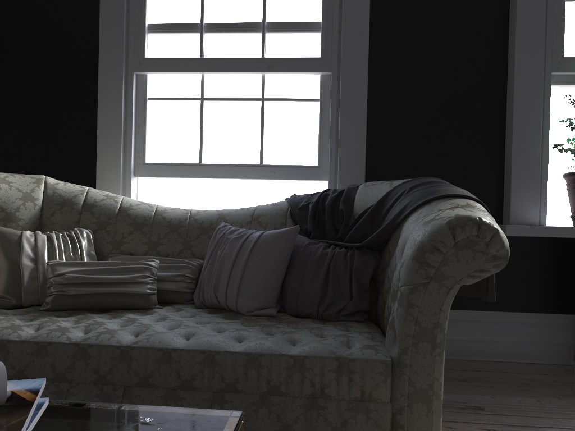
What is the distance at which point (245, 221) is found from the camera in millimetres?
2842

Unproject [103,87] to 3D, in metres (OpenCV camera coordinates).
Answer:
(-1.27, -0.95, 3.43)

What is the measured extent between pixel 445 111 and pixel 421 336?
208cm

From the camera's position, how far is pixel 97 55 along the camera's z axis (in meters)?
3.57

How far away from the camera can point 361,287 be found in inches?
91.8

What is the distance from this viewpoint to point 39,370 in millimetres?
1896

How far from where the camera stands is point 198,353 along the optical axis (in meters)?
1.85

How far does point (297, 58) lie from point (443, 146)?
1146mm

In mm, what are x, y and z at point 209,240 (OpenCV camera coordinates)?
(-443, 85, 2816)

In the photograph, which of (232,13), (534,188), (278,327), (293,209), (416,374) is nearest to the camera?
(416,374)

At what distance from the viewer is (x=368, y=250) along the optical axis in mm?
2364

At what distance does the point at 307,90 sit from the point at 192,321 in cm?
190

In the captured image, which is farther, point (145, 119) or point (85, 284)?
point (145, 119)

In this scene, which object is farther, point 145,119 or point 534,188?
point 145,119

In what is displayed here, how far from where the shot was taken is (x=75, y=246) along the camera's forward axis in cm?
265

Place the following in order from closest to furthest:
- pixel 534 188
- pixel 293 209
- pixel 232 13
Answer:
pixel 293 209, pixel 534 188, pixel 232 13

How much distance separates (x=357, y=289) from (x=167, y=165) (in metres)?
1.81

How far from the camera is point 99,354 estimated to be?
1882 mm

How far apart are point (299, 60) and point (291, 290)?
171 centimetres

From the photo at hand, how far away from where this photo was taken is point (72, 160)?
3.60 m

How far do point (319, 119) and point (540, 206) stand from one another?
155cm

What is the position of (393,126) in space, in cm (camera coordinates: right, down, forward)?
(72, -68, 340)

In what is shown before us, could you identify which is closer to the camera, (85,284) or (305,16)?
(85,284)
